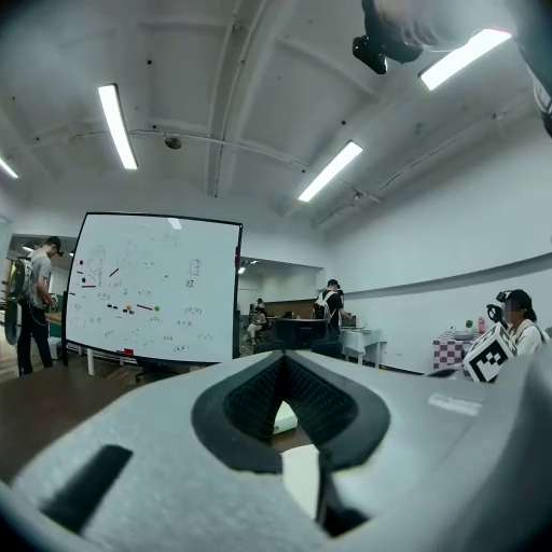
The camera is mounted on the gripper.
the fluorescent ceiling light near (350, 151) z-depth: 148.0 centimetres
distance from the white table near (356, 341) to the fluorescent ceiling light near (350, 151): 254.1 centimetres
